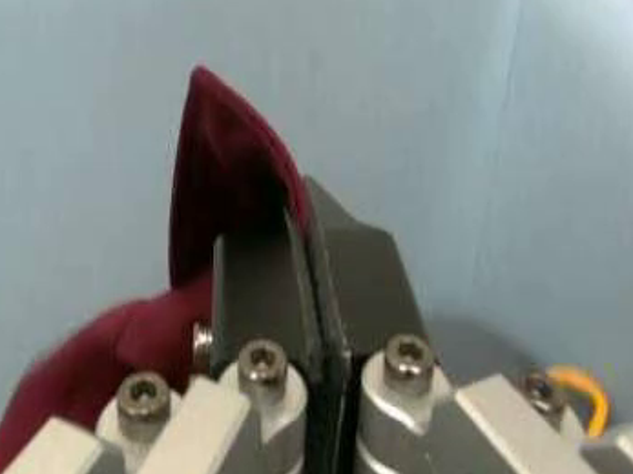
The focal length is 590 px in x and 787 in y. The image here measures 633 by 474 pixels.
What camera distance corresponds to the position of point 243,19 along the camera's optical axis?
426 mm

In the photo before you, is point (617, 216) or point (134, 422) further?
point (617, 216)

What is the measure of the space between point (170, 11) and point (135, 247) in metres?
0.136

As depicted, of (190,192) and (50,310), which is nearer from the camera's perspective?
(190,192)

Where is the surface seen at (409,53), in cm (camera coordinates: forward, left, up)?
(51.8, -7.6, 11.7)

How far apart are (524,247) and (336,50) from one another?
0.301 meters

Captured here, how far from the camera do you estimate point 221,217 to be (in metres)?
0.147

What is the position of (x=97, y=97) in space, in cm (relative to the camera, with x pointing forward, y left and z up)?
(38.6, 15.0, 7.1)

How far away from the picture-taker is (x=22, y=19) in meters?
0.345

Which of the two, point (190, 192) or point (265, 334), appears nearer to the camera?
point (265, 334)

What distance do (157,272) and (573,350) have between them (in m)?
0.435

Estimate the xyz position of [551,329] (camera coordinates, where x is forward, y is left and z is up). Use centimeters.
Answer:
(66.4, -24.2, -7.2)

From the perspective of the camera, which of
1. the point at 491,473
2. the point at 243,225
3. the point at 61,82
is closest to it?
the point at 491,473

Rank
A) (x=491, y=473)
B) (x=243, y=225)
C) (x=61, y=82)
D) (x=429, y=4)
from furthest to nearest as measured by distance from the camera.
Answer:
1. (x=429, y=4)
2. (x=61, y=82)
3. (x=243, y=225)
4. (x=491, y=473)

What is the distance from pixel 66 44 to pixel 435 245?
16.04 inches

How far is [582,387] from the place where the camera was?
62.2cm

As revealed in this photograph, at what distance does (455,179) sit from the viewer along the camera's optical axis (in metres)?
0.609

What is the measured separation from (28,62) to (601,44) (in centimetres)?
50.1

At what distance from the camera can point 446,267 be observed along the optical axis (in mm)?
666

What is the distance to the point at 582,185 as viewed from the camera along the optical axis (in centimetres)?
61.5

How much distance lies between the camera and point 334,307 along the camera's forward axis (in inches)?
4.20

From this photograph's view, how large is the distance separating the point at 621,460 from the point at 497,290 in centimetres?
62.7

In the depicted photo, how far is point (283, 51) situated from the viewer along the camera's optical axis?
1.484 ft
